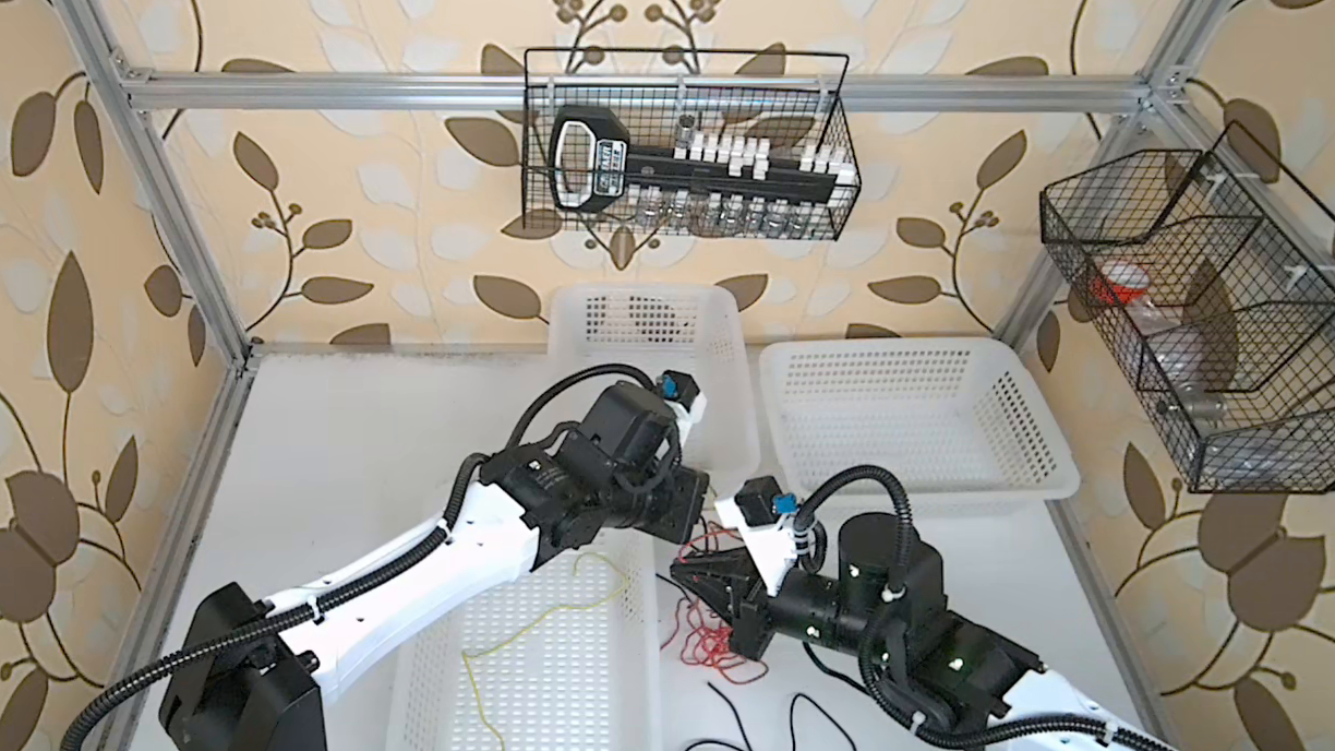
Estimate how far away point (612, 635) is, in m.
0.930
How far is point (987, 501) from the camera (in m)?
1.055
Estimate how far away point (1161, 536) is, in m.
0.938
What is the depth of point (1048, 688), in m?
0.544
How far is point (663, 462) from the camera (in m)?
0.725
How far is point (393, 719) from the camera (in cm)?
77.8
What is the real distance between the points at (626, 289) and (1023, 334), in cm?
59.6
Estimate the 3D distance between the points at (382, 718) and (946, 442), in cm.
81.9
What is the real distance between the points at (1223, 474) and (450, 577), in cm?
63.9
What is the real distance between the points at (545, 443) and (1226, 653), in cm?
77.1
